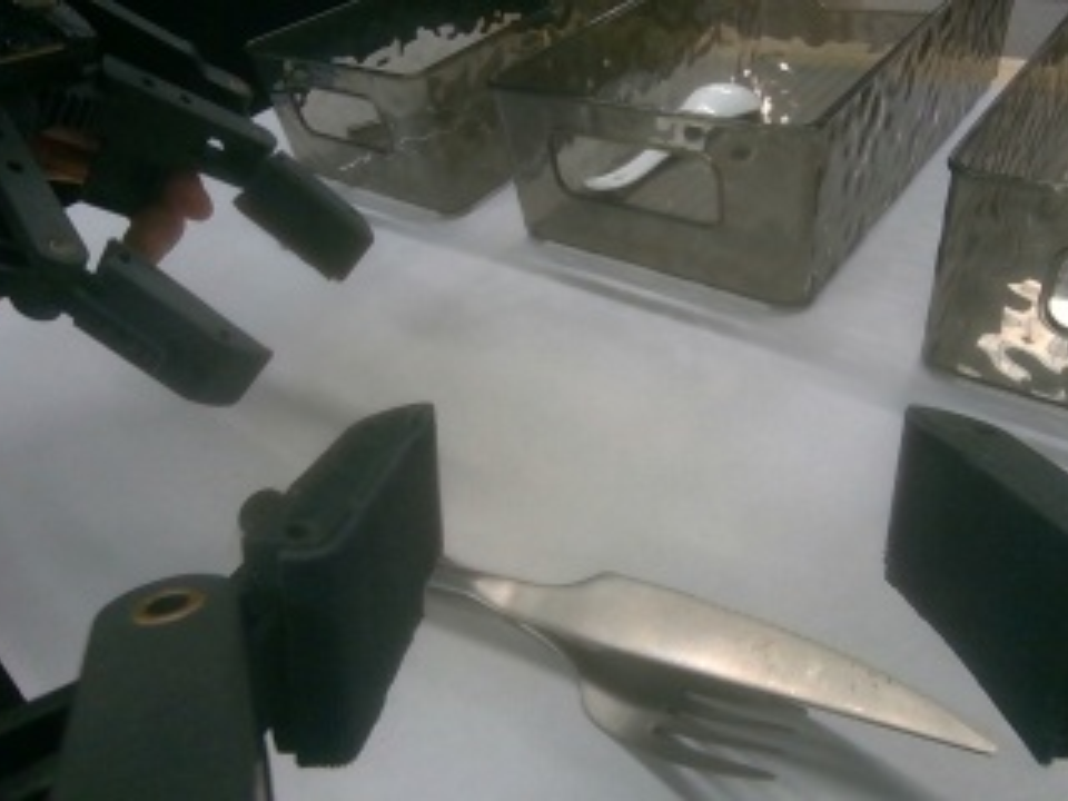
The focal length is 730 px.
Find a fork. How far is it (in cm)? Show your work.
Pixel: (702, 679)
Opposite edges: (678, 761), (730, 613)
Apparent size = sqrt((730 - 678)**2 + (761 - 613)**2) = 157 px
Real size ~ 4.1 cm
Distance = focal length * real size / apparent size = 730 * 4.1 / 157 = 19.1 cm
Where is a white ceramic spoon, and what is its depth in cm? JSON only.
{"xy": [722, 98], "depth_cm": 40.7}
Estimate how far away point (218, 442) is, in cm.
28.6
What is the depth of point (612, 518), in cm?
23.1
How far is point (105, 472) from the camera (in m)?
0.283
